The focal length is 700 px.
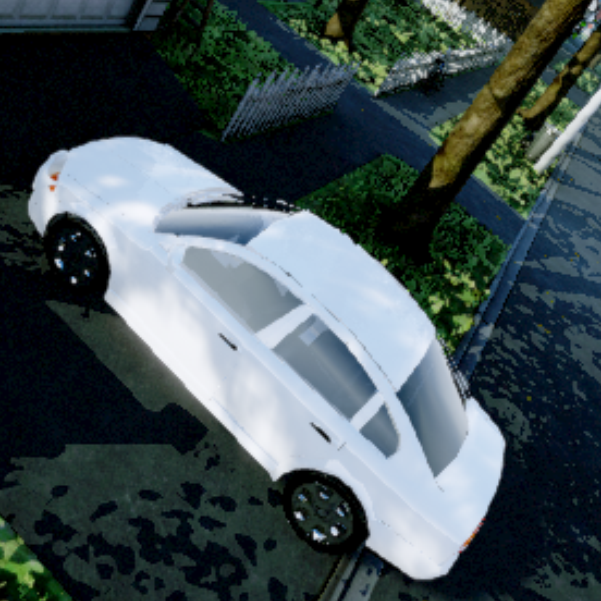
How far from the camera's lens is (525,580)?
21.9 ft

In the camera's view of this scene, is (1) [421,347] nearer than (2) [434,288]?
Yes

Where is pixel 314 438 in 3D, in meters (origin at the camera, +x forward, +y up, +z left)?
(5.24, -0.94, -0.09)

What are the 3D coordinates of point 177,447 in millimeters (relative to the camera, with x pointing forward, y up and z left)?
(5457, -1047, 928)

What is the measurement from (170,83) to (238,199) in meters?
3.39

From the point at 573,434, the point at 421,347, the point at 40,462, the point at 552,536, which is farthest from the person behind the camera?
the point at 573,434

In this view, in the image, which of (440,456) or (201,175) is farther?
(201,175)

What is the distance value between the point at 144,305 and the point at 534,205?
12171mm

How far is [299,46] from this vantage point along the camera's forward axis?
14335mm

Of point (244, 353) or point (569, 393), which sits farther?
point (569, 393)

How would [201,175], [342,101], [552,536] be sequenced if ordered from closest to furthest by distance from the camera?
[201,175]
[552,536]
[342,101]

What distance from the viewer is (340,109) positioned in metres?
13.0

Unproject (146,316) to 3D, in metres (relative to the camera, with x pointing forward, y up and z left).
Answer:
(5.56, -0.09, 1.22)

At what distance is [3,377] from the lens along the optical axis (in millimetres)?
4983

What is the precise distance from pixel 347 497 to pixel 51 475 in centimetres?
203

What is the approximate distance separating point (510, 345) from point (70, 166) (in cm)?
661

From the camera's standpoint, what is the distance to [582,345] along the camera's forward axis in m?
11.2

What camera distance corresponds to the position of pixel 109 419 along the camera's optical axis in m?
5.27

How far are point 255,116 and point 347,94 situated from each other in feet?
15.5

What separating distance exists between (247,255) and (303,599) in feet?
7.93

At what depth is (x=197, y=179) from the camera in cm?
628

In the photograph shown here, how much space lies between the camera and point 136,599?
4557 mm

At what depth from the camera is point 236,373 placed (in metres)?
5.34
